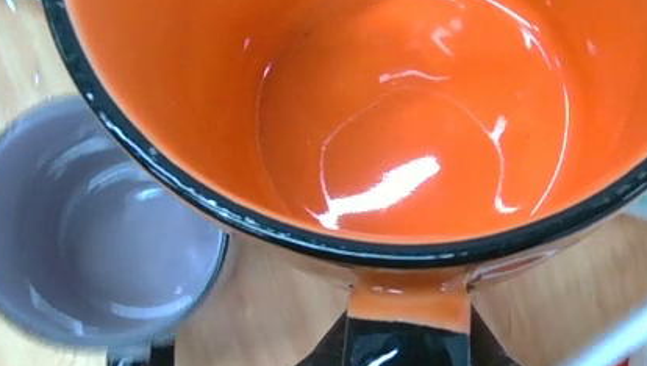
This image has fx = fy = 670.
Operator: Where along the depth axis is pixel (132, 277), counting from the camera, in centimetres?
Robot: 31.4 centimetres, roughly.
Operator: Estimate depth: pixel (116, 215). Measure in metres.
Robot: Looks like 0.312 metres.
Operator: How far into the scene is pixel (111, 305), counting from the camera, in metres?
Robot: Maybe 0.306 metres.
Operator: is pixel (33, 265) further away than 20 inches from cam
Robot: no
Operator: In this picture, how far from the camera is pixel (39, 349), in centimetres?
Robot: 31.7 centimetres or so.
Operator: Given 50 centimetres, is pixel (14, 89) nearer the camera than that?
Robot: yes
